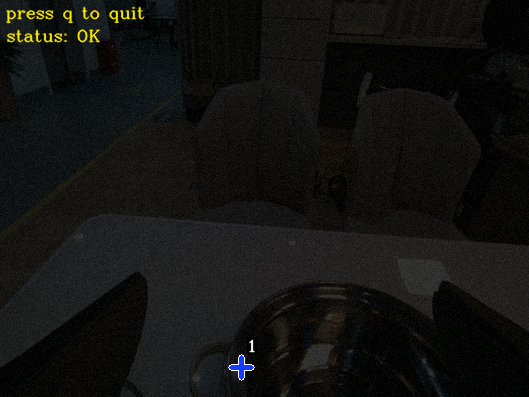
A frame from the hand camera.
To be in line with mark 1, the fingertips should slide 2.3cm to the left.
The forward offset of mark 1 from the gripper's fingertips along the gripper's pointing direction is 13.7cm.
